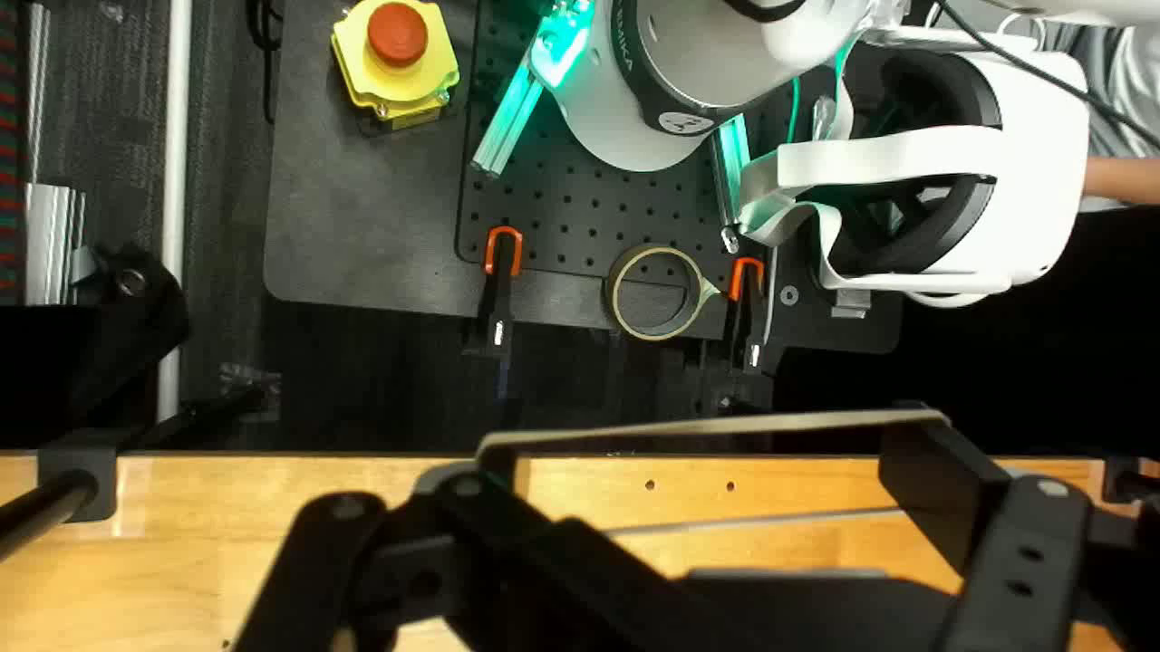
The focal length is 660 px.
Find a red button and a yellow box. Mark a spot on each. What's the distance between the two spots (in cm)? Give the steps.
Red button: pixel (398, 35), depth ≈ 46.6 cm
Yellow box: pixel (380, 81), depth ≈ 47.8 cm
Difference in the image plane ≈ 3.2 cm
Depth difference = 47.8 − 46.6 = 1.2 cm
Straight-line distance = √(difference in the image plane² + depth difference²) = √(3.2² + 1.2²) = 3.4 cm
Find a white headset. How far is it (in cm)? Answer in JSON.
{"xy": [1041, 191], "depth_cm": 44.8}
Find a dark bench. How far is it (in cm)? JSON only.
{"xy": [362, 225], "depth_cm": 52.4}
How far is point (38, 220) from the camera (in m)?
0.827
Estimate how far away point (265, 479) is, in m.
0.508
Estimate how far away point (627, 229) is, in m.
0.579
